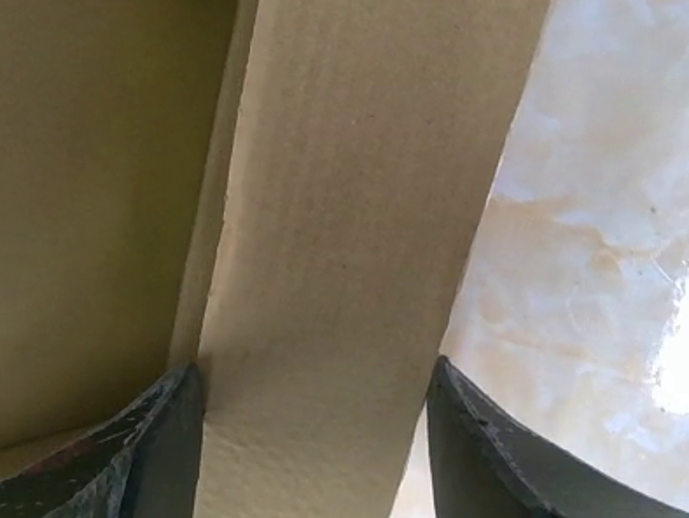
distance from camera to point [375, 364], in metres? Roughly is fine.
Approximately 0.14 m.

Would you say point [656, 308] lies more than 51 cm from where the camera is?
no

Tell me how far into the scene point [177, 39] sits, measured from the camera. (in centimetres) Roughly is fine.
17 cm.

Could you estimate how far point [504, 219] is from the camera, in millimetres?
That's 213 mm.

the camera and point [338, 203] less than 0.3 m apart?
yes

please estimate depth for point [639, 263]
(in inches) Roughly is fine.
I'd estimate 8 in.

